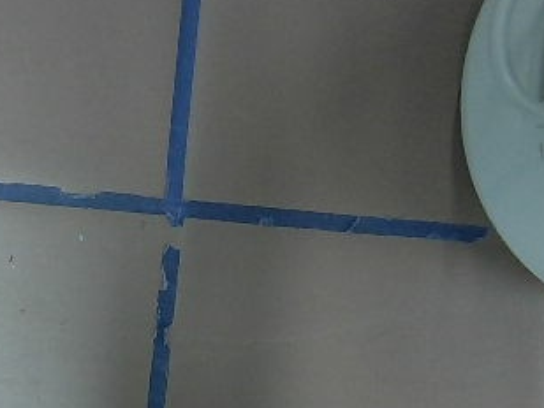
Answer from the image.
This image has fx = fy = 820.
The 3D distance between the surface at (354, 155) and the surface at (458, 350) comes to 13 cm.
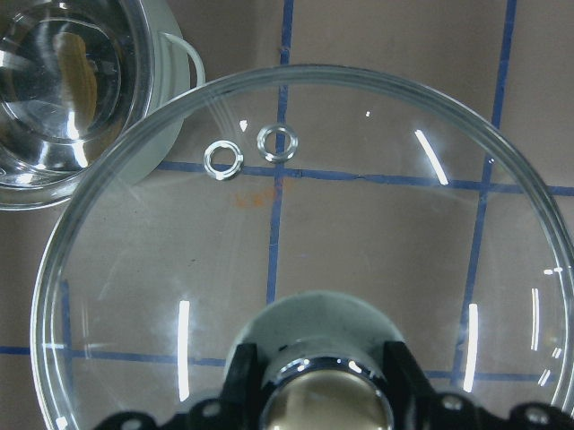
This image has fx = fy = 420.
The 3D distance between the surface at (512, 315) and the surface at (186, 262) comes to 38 cm.
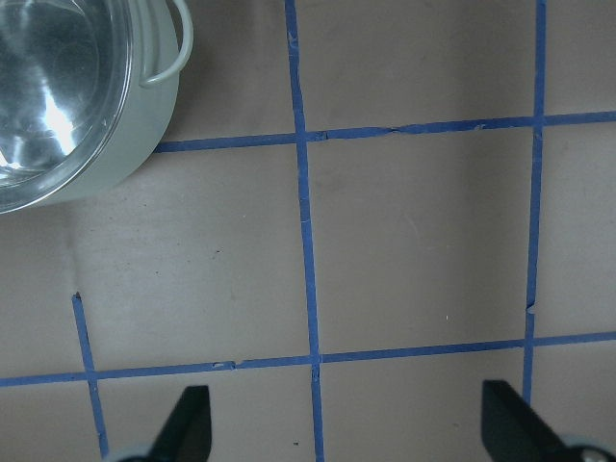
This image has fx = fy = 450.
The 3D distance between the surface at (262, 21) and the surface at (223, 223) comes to 20 cm.
